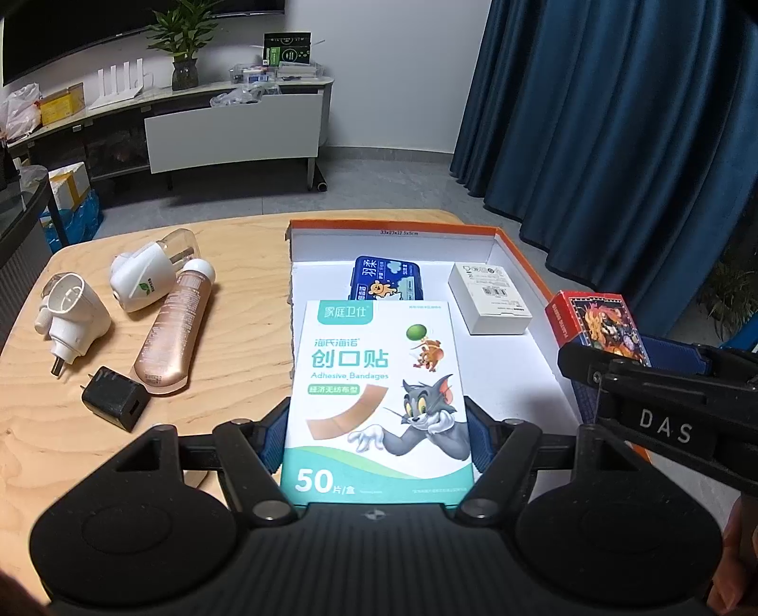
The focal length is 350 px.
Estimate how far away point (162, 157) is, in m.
0.914
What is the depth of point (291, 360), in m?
0.263
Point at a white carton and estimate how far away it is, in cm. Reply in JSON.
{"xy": [490, 298], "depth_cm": 30.5}
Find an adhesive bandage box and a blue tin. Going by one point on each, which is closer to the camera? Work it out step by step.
Adhesive bandage box: at (377, 393), depth ≈ 13.2 cm
Blue tin: at (385, 280), depth ≈ 29.1 cm
Compare the depths: 13.2 < 29.1
Closer to the camera: adhesive bandage box
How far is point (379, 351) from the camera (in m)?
0.145
